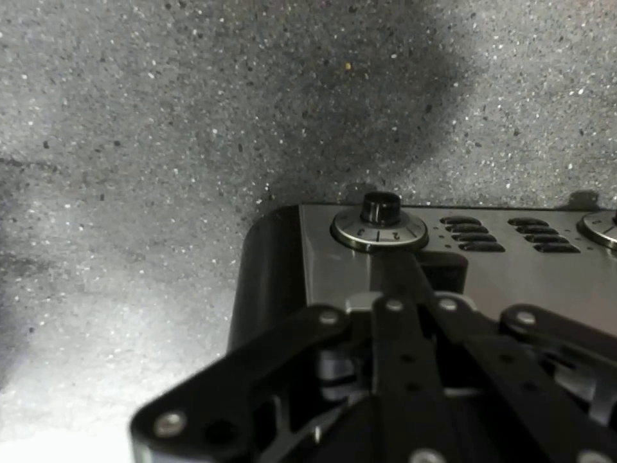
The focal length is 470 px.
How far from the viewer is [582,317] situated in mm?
194

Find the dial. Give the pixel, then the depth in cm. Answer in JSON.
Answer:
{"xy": [380, 224], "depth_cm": 23.5}

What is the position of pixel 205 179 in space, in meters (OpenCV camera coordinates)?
(-0.060, -0.031, 0.276)

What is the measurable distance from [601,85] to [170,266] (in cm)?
27.8

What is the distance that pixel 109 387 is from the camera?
345mm

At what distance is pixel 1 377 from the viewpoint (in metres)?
0.336

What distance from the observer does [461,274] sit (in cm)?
20.8

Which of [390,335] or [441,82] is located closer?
[390,335]

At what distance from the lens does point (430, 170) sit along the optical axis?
0.936ft

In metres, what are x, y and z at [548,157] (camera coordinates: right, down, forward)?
(0.146, -0.045, 0.289)

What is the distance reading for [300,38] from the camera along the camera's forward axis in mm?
246

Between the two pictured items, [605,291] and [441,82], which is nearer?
[605,291]

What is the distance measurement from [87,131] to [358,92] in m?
0.151

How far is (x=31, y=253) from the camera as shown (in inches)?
11.52

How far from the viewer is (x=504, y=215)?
0.919 feet

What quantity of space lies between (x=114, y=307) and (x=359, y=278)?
7.46 inches

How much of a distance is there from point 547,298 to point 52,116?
0.867ft

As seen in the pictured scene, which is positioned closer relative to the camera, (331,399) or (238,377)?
(238,377)
